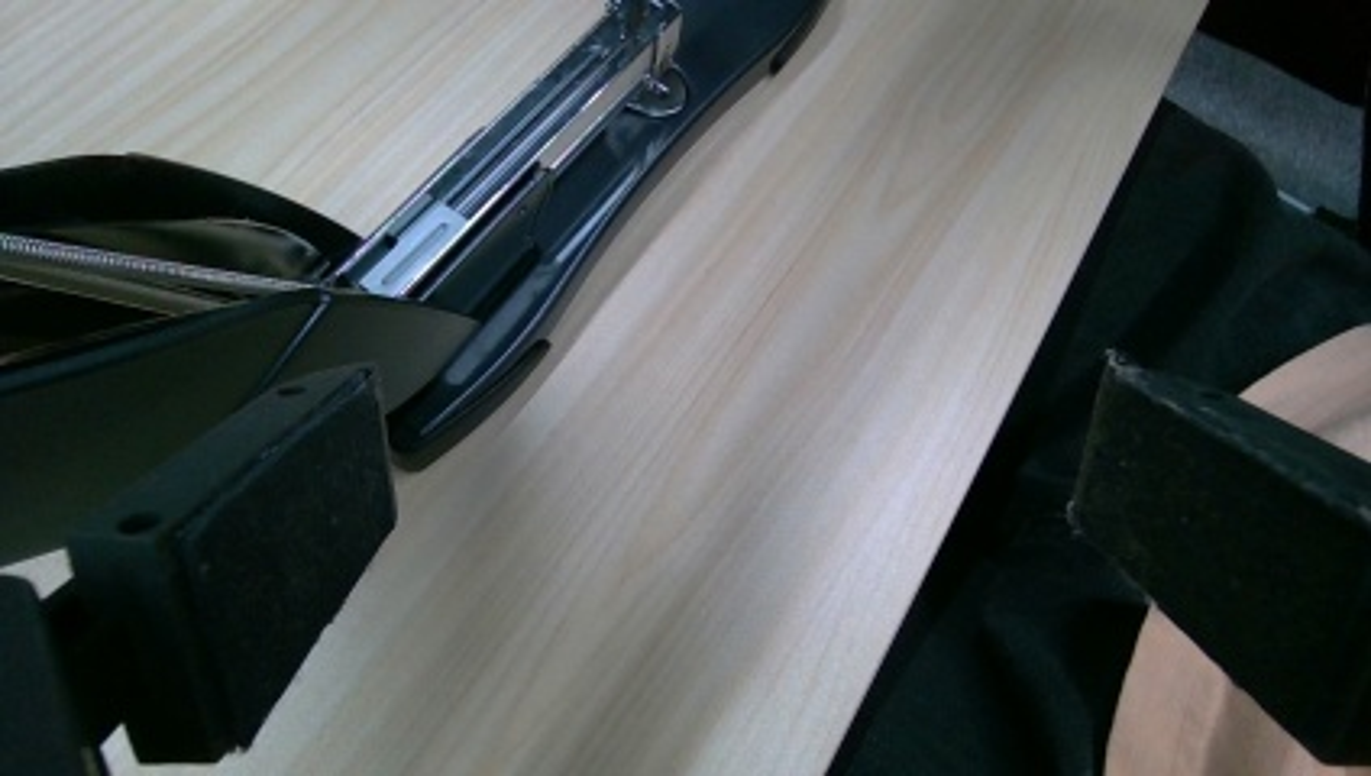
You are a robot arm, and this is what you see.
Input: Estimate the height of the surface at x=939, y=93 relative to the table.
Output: 0.0 centimeters
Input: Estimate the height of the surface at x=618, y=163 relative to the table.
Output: 1.6 centimeters
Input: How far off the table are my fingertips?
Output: 8.7 centimeters
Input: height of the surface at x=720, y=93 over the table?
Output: 1.6 centimeters
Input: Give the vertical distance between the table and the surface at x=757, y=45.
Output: 1.6 centimeters
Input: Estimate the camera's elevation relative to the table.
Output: 19.0 centimeters
